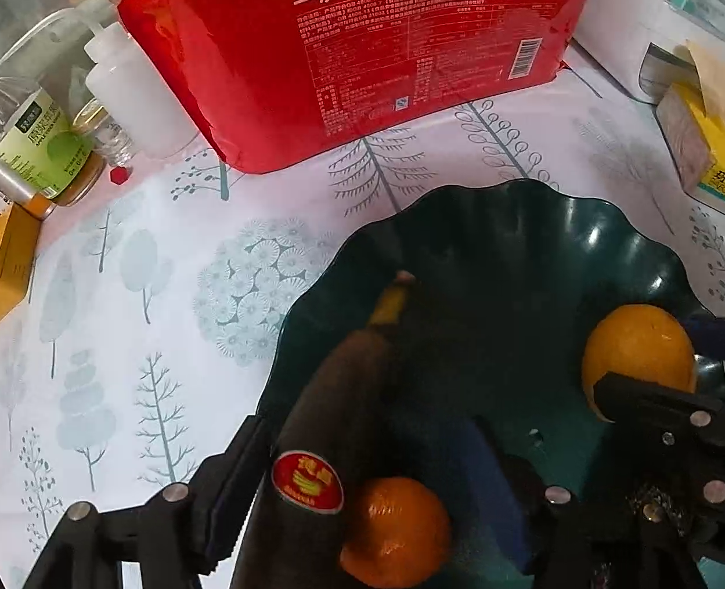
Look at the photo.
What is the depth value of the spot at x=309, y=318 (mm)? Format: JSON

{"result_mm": 151}

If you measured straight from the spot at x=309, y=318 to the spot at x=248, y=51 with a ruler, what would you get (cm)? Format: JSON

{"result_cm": 12.5}

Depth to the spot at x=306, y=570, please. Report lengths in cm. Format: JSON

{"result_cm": 7.8}

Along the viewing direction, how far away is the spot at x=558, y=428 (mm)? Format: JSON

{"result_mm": 135}

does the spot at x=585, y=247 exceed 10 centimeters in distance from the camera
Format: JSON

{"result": true}

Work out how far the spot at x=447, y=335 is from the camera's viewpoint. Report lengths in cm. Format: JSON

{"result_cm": 15.7}

